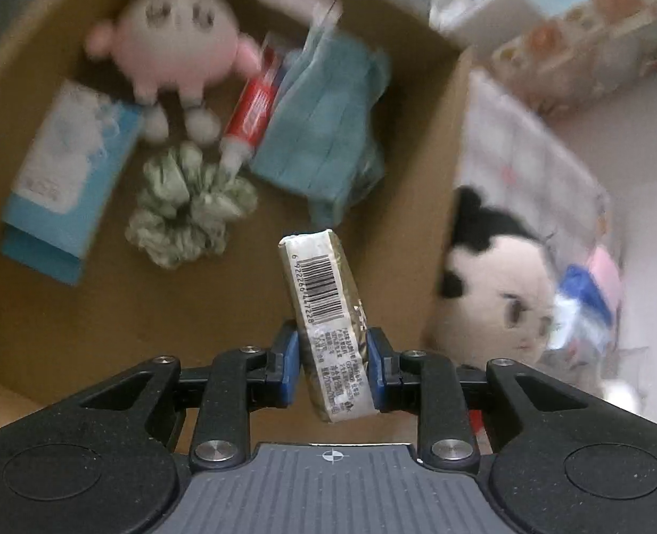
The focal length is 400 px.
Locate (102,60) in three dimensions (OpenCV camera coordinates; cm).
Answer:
(-16.7, -14.8, 23.1)

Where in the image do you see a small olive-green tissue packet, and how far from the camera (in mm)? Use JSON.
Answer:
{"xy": [329, 321], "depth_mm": 130}

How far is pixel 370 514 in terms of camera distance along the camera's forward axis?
0.047 m

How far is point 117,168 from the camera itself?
23.5cm

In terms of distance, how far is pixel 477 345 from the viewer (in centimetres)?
25.7

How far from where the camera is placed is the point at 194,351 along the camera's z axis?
0.881ft

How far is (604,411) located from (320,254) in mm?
97

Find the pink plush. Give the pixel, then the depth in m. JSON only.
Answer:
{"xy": [172, 34], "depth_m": 0.219}

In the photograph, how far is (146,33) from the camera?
0.700ft

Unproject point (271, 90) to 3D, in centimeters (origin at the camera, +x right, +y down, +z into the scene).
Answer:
(-4.6, -13.9, 29.3)

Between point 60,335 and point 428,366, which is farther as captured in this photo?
point 60,335

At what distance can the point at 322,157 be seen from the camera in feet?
0.971

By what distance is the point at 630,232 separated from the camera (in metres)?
0.548

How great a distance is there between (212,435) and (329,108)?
0.278 m

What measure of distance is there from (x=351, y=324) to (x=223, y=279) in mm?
172

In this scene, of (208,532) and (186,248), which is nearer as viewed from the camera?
(208,532)

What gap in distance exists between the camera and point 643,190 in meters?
0.535

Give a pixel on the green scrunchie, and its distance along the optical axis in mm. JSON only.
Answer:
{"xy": [190, 204], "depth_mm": 260}

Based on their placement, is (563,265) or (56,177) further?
(563,265)

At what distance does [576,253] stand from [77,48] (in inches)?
23.23
